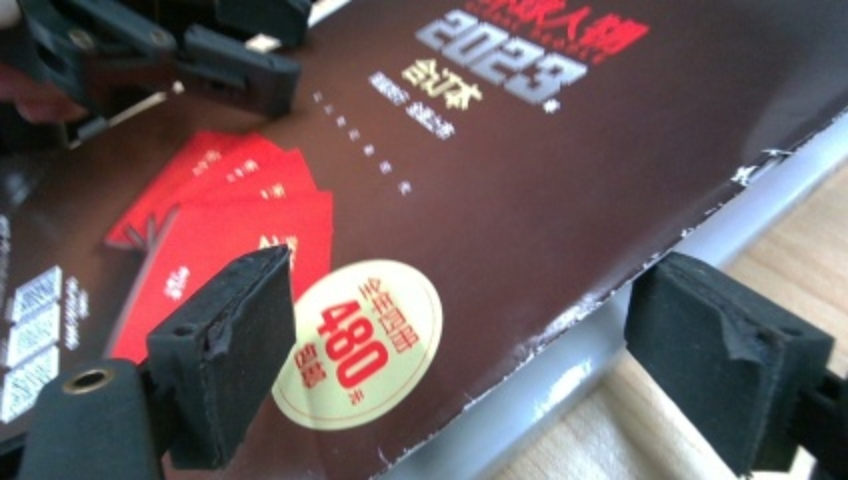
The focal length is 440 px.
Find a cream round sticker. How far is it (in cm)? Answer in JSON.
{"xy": [369, 311], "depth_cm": 11.2}
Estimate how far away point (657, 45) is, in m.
0.141
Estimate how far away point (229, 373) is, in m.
0.066
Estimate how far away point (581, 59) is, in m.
0.148
